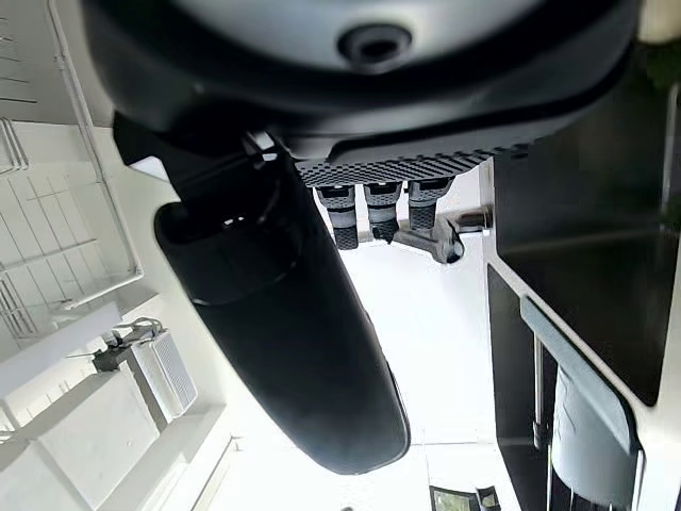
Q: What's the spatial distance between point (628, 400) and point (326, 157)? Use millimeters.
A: Around 242 millimeters.
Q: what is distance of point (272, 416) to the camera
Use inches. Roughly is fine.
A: Approximately 3 inches.
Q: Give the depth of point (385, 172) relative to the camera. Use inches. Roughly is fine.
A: Depth: 4 inches.
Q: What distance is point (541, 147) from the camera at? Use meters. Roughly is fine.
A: Around 0.38 meters.
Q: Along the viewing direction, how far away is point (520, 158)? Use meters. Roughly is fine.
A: I'd say 0.39 meters.
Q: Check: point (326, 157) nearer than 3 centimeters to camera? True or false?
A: False
